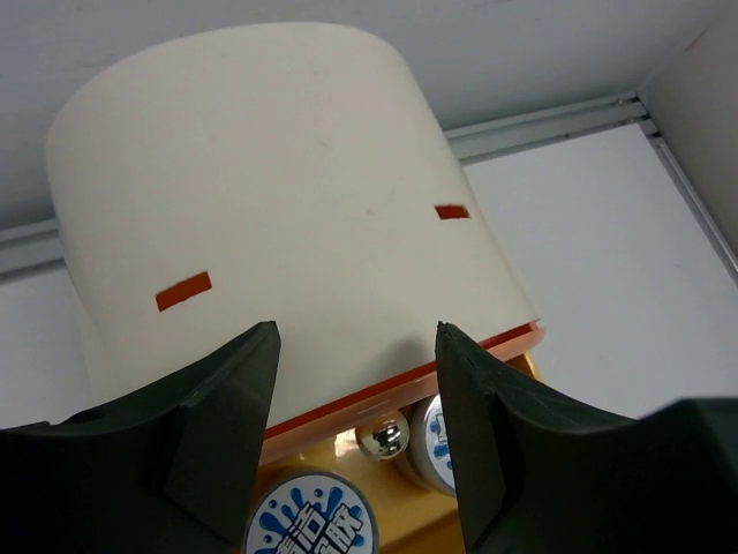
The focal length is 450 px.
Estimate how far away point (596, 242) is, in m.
0.51
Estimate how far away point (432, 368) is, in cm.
16.3
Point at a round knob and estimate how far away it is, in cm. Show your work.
Pixel: (383, 439)
Edge pixels: (361, 448), (408, 427)
Size in pixels = √((408 − 361)² + (448 − 427)²) = 51 px
Actual size ≈ 2.2 cm
Distance from the camera = focal length × actual size / size in pixels = 450 × 2.2 / 51 = 19.4 cm
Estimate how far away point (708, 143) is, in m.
0.60
